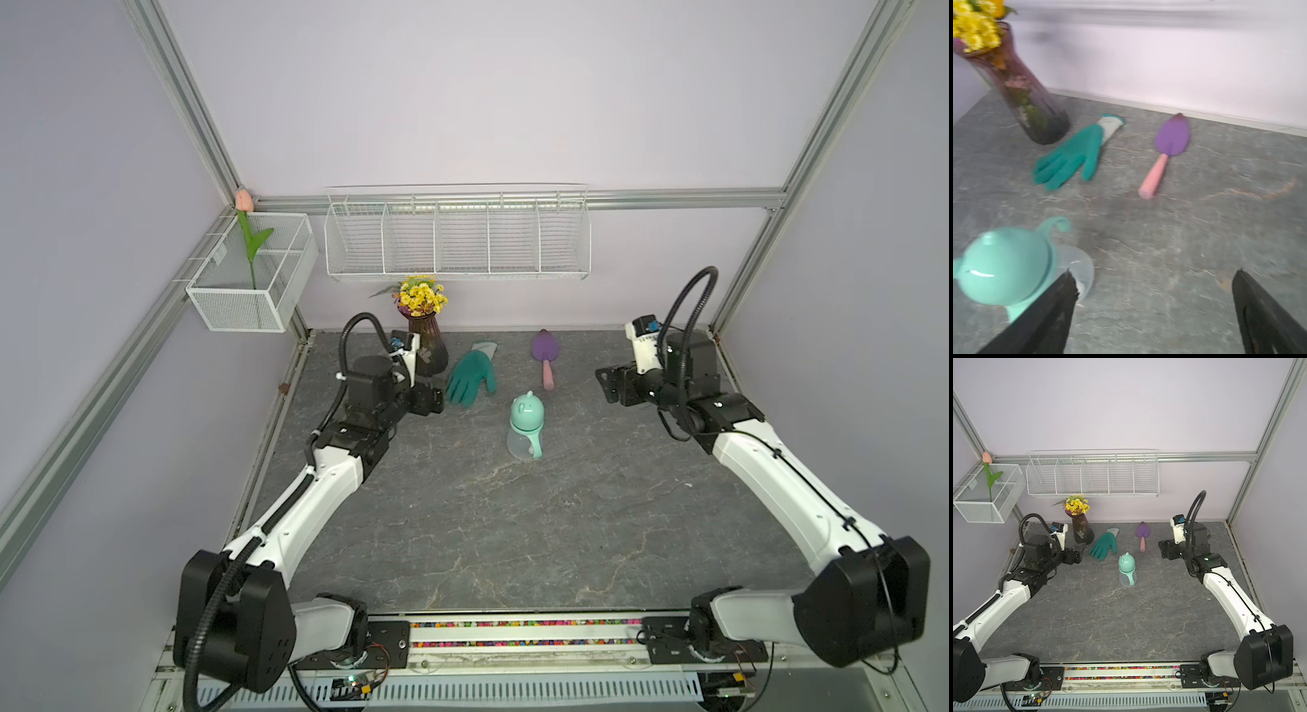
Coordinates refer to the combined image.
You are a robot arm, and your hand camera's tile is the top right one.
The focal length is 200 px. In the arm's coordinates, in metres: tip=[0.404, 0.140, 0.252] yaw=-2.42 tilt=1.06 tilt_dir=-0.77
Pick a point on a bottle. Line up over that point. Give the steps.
Bottle: at (1006, 267)
Going straight down, the gripper lands at: (1175, 304)
Error right in the image ≈ -0.144 m
Error up in the image ≈ 0.020 m
Image right, in the arm's axes = (cos(yaw), sin(yaw)) = (cos(-2.42), sin(-2.42)) = (-0.751, -0.661)
Image up, in the arm's axes = (-sin(yaw), cos(yaw)) = (0.661, -0.751)
Move = error right × image right + error up × image up = -0.144 × (-0.751, -0.661) + 0.020 × (0.661, -0.751) = (0.121, 0.080) m
Target = tip + move = (0.404, 0.140) + (0.121, 0.080) = (0.525, 0.220) m
Length of the move = √(0.121² + 0.080²) = 0.145 m
Lined up to begin with (within 0.02 m)? 0.145 ≥ 0.02, so no
